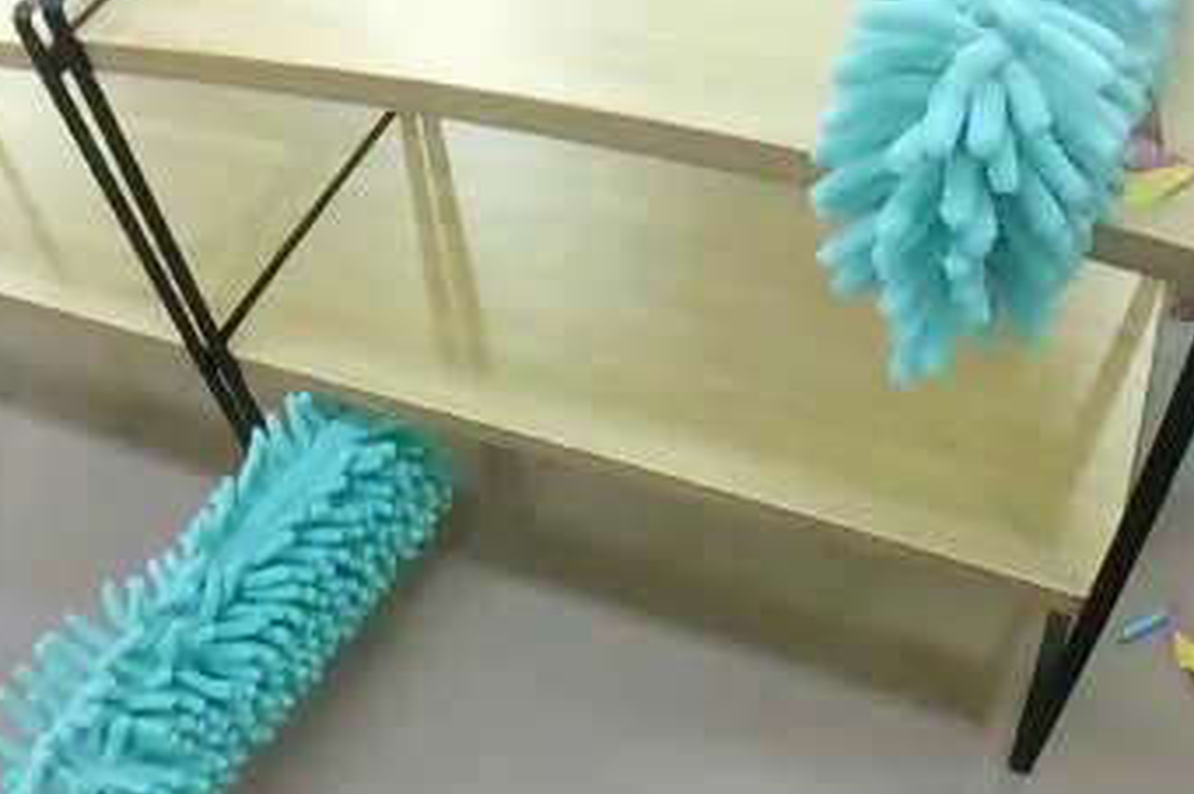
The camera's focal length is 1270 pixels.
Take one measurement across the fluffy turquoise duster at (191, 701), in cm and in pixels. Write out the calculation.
True span ≈ 8.6 cm
Edges: (101, 624), (249, 752)
Apparent span = sqrt((249 - 101)^2 + (752 - 624)^2) = 196 px
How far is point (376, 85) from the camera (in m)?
0.380
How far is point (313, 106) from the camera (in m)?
0.656
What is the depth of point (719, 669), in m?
0.613
